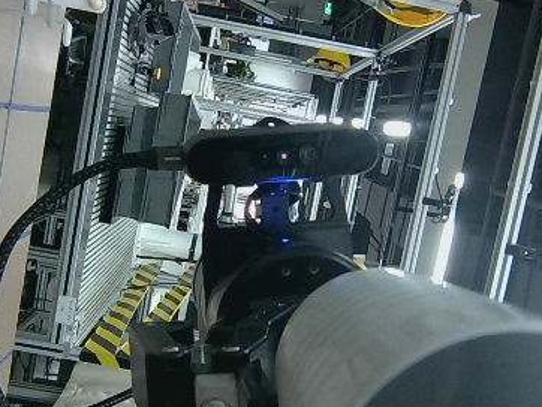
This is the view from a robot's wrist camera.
Which of the point at (69,183) and the point at (32,163) is at the front, depth-wise?
Answer:
The point at (69,183).
I'd like to know the distance between the point at (116,84) and the point at (69,183).
Answer:
~175.6 cm.
What is the direct line distance between the point at (32,163) and the point at (199,406)?
Answer:
~115.1 cm.
The point at (219,217) — depth?
Answer:
~30.7 cm.
Who is nearer to the camera, the point at (18,39) or the point at (116,84)?
Answer:
The point at (18,39).
Work out whether the point at (78,268) or the point at (199,406) is the more distant one.
Answer:
The point at (78,268).
